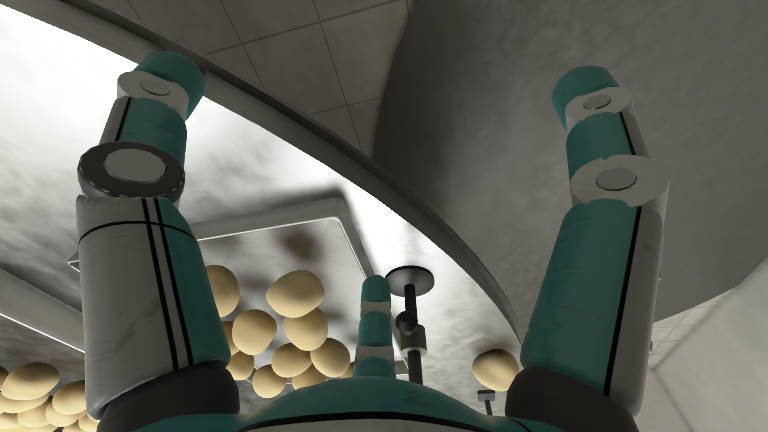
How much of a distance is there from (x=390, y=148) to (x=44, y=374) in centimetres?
124.6

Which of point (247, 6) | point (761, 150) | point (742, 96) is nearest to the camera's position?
point (247, 6)

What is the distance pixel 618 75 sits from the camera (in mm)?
1117

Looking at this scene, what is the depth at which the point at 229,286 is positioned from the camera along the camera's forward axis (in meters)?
0.464

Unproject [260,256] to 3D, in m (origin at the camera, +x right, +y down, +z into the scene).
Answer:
(-0.224, 0.073, 0.537)

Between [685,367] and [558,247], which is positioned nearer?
[558,247]

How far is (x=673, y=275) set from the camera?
1.971 meters

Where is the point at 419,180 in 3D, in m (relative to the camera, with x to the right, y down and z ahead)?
(0.175, -0.175, 1.454)

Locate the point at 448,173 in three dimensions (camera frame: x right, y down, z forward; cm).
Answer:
(31.1, -20.5, 142.5)

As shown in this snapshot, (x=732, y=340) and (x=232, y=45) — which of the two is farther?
(x=732, y=340)

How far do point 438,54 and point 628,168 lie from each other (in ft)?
3.826

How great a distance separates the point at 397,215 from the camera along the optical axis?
0.472m

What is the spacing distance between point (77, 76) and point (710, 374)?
3.904 meters

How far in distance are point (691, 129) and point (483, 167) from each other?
2.836 ft

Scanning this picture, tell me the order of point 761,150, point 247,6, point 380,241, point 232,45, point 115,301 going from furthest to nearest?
1. point 761,150
2. point 232,45
3. point 247,6
4. point 380,241
5. point 115,301

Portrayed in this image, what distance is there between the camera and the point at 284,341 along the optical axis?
0.775 m

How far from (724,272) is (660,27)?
1893mm

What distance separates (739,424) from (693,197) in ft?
6.860

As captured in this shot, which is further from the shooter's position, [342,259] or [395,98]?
[395,98]

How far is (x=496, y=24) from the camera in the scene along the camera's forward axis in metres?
1.007

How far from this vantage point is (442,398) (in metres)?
0.034

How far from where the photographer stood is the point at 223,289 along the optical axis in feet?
1.497

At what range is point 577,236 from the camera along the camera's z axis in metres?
0.062
